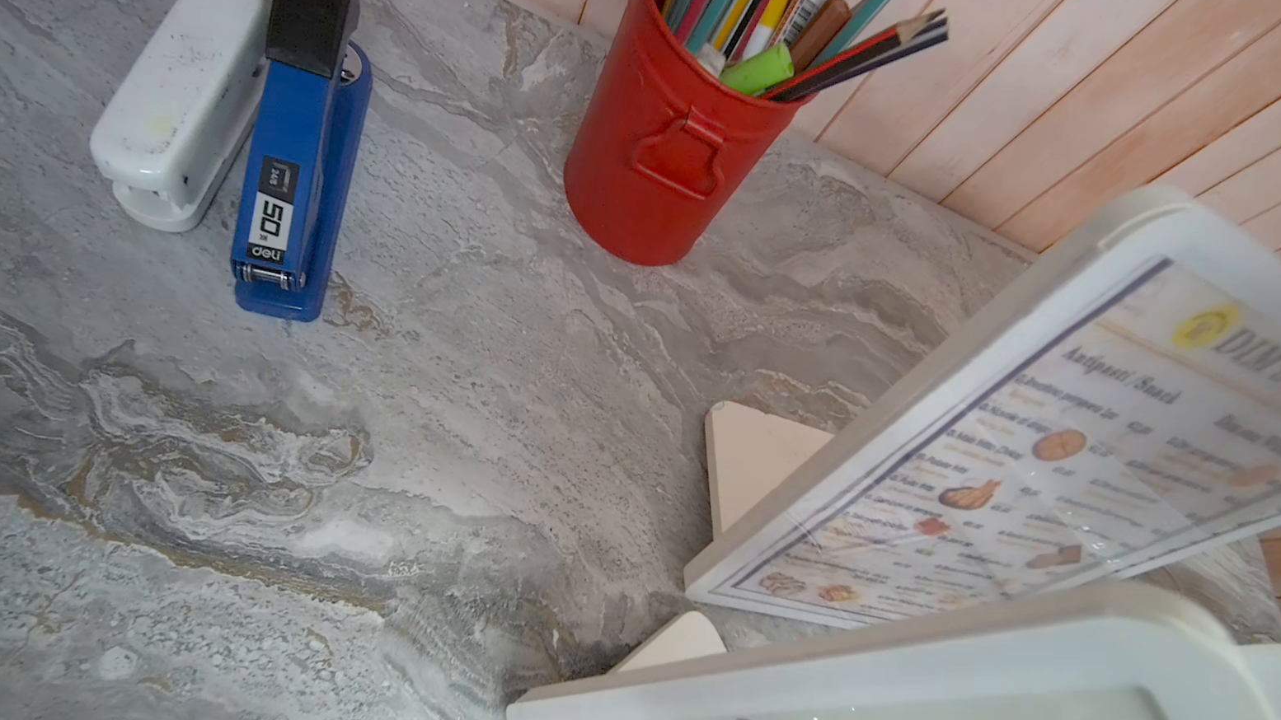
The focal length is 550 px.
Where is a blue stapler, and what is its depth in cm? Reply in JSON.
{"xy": [321, 76], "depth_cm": 22.8}
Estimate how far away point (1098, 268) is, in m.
0.128
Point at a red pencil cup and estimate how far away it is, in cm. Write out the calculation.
Position in the image: (672, 137)
Edge pixels: (607, 60), (748, 171)
Apparent size = √((748 − 607)² + (171 − 60)²) = 179 px
True size ≈ 8.0 cm
Distance from the camera = focal length × true size ÷ apparent size = 550 × 8.0 ÷ 179 = 24.6 cm
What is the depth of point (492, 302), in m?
0.283
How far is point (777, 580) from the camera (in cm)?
25.8
